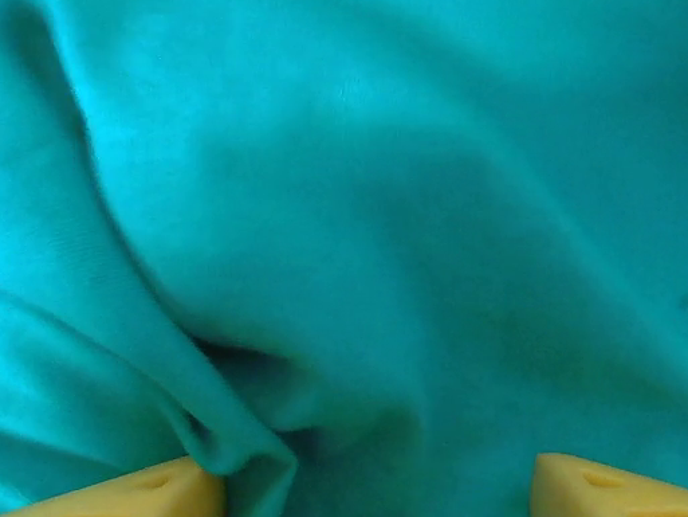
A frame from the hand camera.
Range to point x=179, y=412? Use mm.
around 84 mm

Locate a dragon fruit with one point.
This image doesn't seem to have a dragon fruit in it.

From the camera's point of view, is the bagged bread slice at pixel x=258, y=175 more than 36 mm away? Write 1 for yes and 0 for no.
I can't see the bagged bread slice here.

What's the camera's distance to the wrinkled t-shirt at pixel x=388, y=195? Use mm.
around 89 mm

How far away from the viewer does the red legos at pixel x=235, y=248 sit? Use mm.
I can't see the red legos here.

